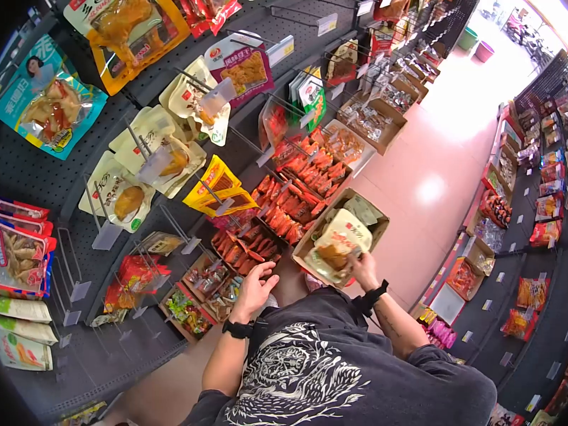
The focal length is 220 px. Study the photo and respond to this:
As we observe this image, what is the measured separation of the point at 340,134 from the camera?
1.357 m

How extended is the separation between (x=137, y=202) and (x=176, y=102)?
0.910 ft

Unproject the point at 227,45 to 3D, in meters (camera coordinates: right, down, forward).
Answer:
(-0.139, -0.383, 0.381)

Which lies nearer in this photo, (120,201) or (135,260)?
(120,201)

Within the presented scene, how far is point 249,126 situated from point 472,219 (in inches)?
64.02

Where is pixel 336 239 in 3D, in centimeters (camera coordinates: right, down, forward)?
(15.7, 8.0, 63.4)

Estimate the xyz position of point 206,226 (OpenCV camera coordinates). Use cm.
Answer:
(-42.8, 7.4, 115.8)

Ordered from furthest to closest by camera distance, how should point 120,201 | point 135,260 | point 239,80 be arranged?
point 135,260
point 239,80
point 120,201

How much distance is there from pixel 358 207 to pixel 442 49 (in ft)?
7.386

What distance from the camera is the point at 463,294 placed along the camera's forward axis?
1.113m

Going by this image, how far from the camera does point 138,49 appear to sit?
8.80 inches

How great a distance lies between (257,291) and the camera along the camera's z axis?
0.450 m

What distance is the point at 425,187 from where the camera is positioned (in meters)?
1.575

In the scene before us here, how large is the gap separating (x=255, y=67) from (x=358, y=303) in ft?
2.252

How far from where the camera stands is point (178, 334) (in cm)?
108.5

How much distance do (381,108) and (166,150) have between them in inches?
56.90

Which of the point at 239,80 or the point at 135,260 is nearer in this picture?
the point at 239,80

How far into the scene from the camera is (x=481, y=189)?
1189 millimetres

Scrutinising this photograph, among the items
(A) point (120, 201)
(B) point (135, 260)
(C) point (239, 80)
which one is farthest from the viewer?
(B) point (135, 260)

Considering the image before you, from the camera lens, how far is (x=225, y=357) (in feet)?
1.265

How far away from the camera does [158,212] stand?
2.170ft

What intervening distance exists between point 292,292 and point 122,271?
102.6 centimetres
